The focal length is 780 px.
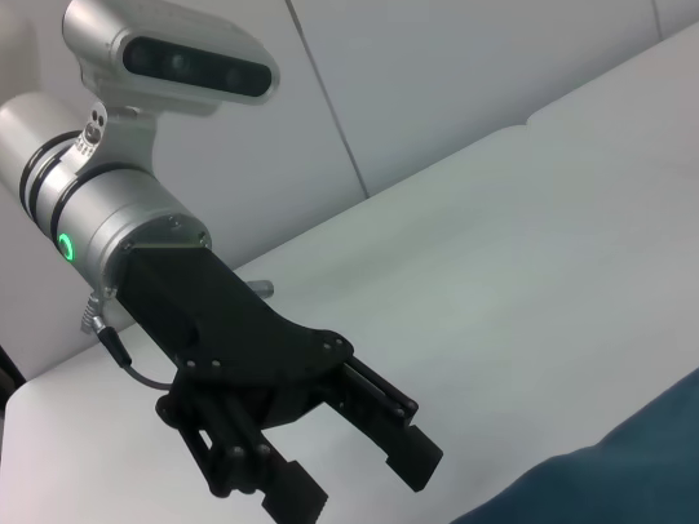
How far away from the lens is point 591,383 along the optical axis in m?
0.440

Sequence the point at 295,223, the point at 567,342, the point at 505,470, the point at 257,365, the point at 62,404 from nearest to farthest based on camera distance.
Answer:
the point at 257,365 → the point at 505,470 → the point at 567,342 → the point at 62,404 → the point at 295,223

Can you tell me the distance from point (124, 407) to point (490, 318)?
0.300 m

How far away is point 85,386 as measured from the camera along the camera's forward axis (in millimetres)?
684

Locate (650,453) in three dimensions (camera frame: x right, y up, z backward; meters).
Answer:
(0.141, -0.090, -0.368)

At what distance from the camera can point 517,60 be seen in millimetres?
814

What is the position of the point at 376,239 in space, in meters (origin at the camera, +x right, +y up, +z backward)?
(0.025, 0.020, -0.706)

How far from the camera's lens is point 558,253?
0.569m

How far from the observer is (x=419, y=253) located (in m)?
0.652

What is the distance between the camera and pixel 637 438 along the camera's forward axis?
0.380 m

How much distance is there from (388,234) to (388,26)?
0.199 metres

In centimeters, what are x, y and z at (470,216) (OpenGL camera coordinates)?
(10.5, 4.0, -67.5)

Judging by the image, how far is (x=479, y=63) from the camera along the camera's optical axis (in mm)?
797

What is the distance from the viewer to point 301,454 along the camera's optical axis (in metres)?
0.487

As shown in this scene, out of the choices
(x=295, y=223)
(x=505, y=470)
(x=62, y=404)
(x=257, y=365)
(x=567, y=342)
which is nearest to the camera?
(x=257, y=365)

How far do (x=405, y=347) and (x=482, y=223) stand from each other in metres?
0.163

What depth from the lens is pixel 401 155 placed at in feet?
2.616

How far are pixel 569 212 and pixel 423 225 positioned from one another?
5.29 inches

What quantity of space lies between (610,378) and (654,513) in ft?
0.388

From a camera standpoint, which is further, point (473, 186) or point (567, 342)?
point (473, 186)

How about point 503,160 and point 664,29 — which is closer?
point 503,160

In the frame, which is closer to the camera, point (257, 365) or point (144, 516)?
point (257, 365)

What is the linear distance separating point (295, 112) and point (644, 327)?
39.3 cm
